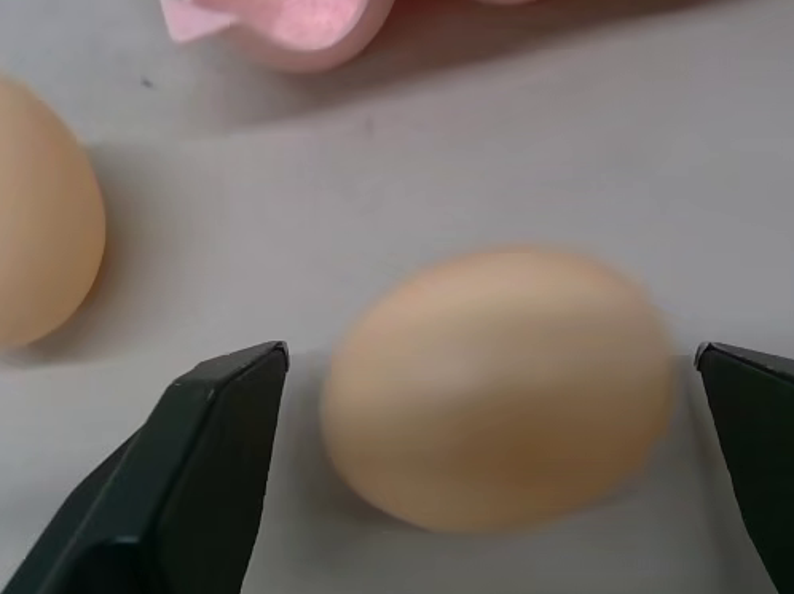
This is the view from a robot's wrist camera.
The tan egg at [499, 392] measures 4.5 cm across.
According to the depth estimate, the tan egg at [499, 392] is 7.6 cm from the camera.
